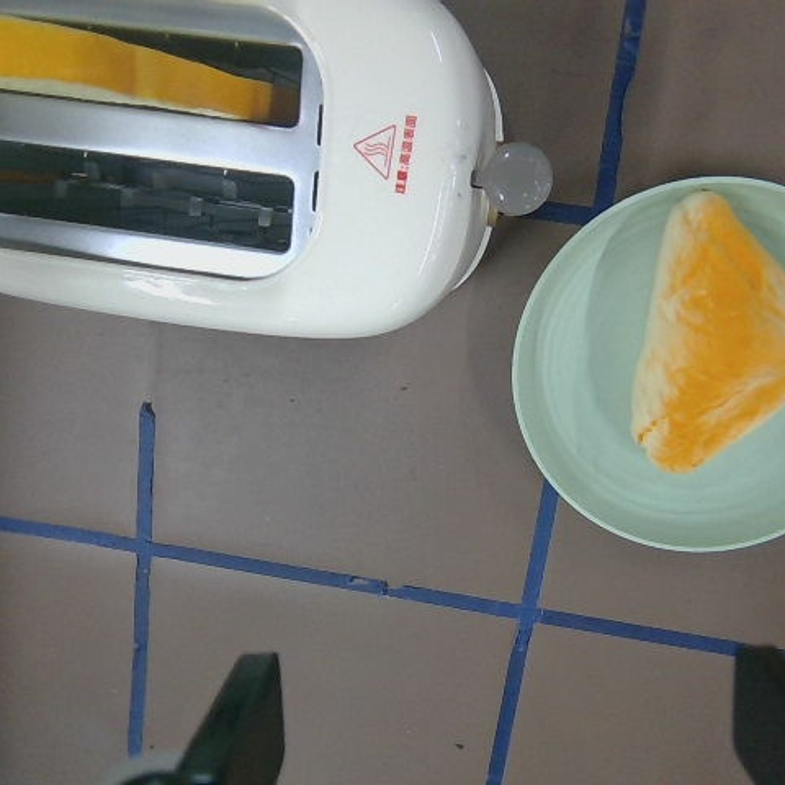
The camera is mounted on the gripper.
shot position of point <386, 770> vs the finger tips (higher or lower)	Lower
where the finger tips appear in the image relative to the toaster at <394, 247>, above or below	Below
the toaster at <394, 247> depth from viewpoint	0.260m
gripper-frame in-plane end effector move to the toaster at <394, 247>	Left: 0.030m, then up: 0.099m
